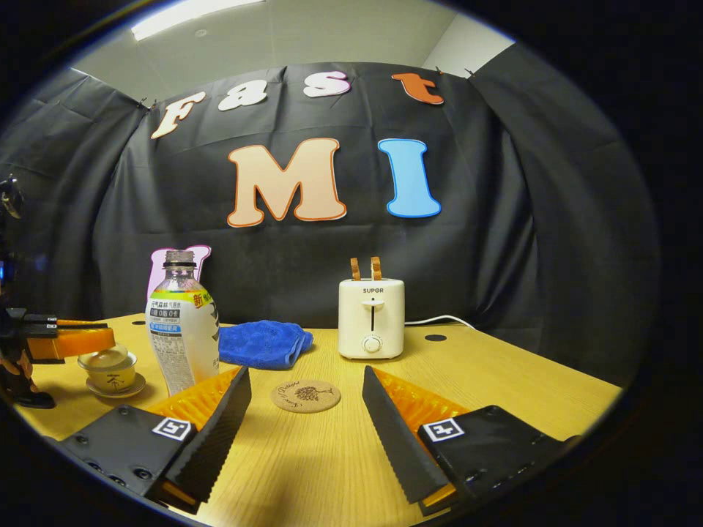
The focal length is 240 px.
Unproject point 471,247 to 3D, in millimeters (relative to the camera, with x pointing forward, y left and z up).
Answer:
(807, -453, 68)

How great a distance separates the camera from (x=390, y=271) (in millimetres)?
801

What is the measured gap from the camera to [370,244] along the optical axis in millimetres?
809

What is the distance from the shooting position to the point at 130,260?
0.777 m

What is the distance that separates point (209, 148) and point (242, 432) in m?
1.141

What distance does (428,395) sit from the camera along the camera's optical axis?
0.343ft

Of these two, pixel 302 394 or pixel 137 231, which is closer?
pixel 302 394

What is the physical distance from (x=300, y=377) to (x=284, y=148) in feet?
2.810

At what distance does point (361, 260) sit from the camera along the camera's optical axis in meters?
0.807

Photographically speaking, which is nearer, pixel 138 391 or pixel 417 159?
pixel 138 391

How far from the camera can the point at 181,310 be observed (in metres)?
0.137

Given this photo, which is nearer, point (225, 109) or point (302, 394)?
point (302, 394)

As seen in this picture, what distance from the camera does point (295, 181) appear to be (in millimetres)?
775

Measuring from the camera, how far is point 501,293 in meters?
0.806

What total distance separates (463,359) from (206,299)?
521 mm

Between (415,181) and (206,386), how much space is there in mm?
884

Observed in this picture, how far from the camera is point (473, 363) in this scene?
41.9 cm

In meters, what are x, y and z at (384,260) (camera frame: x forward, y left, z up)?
(0.807, -0.116, 0.010)

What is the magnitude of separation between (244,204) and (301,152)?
30.4cm

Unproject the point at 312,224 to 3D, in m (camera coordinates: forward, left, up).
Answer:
(0.798, 0.132, 0.154)

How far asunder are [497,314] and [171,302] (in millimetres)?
1013
